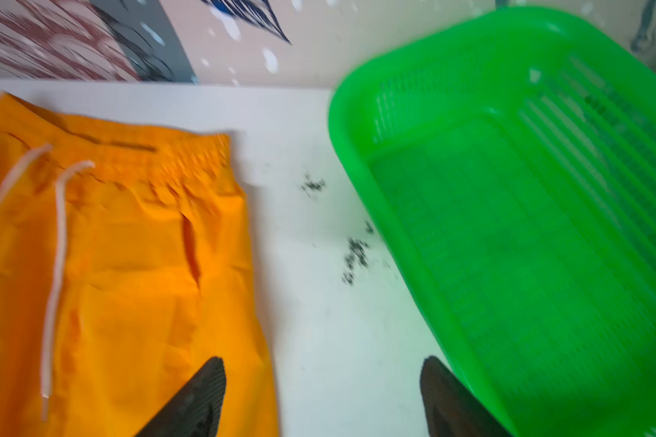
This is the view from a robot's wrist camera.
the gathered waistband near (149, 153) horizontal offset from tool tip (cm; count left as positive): +20.0
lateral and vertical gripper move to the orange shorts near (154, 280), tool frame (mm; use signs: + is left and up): +163, -75
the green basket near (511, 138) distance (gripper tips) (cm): 33.9
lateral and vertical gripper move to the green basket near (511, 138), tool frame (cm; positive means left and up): -22.7, +3.3
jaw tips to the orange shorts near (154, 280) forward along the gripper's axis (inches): 5.6
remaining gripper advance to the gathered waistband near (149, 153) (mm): 244
